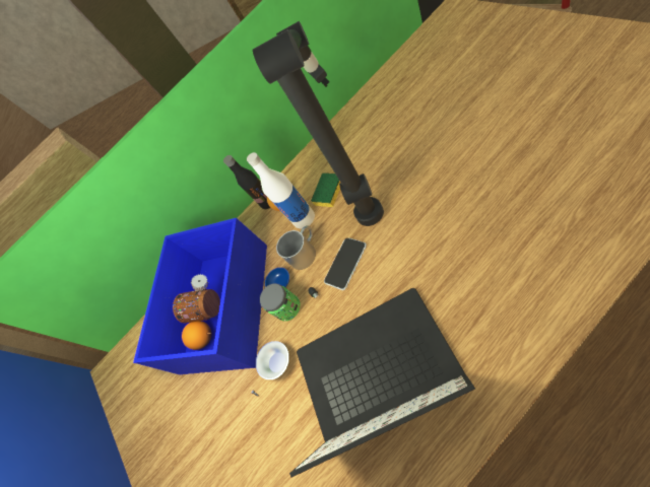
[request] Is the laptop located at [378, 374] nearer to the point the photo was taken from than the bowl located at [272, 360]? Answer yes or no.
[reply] yes
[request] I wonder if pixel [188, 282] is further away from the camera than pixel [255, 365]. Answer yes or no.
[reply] yes
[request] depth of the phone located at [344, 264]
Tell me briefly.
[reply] Approximately 1.048 metres.
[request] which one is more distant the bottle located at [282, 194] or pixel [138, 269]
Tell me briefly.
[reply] Pixel [138, 269] is more distant.
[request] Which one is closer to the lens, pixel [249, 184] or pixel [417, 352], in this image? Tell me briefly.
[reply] The closer one is pixel [417, 352].
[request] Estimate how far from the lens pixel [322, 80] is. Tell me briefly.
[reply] Maybe 1.172 metres.
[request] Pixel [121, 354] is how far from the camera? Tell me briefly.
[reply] The camera is 1.237 metres from pixel [121, 354].
